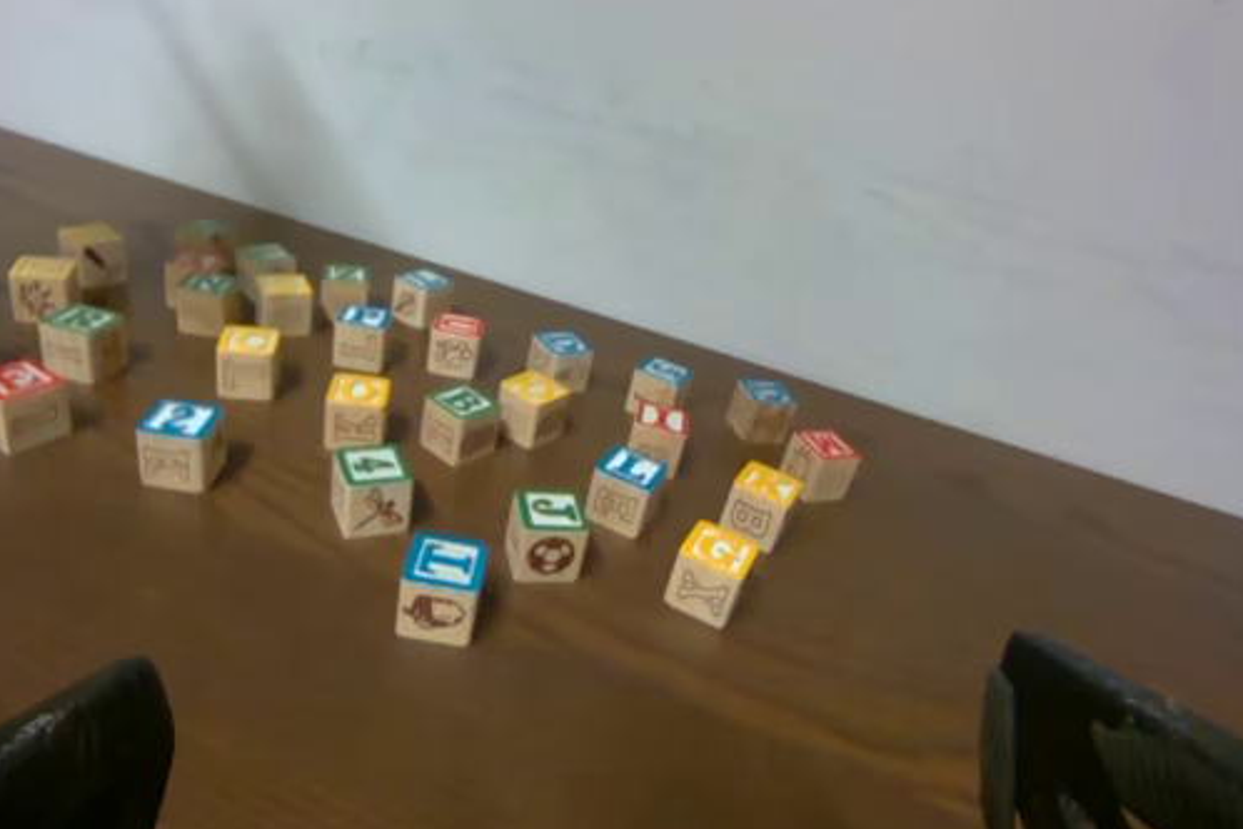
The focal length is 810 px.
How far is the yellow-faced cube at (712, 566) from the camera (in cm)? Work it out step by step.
True size ~ 4.3 cm
Edges: (690, 616), (729, 529)
Size in the image = sqrt((729 - 690)**2 + (616 - 529)**2) = 95 px
Depth = focal length * true size / size in the image = 810 * 4.3 / 95 = 36.7 cm
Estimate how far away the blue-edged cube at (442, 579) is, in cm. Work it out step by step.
True size ~ 4.1 cm
Edges: (431, 640), (451, 537)
Size in the image = sqrt((451 - 431)**2 + (640 - 537)**2) = 105 px
Depth = focal length * true size / size in the image = 810 * 4.1 / 105 = 31.6 cm
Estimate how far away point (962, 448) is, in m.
0.575
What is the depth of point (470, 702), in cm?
30.3
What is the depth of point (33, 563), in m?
0.320
